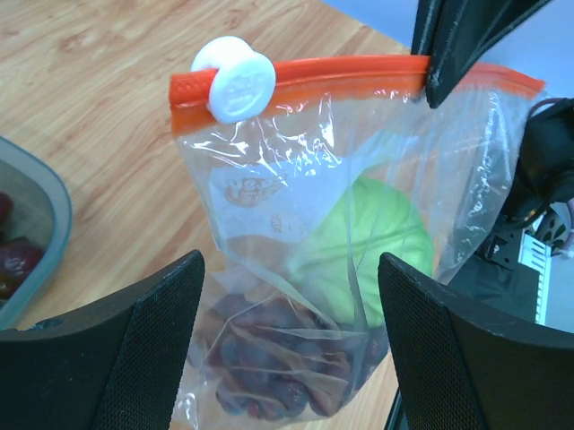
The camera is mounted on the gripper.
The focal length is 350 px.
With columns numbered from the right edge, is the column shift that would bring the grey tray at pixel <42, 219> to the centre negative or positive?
Negative.
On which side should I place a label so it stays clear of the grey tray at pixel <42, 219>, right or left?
Right.
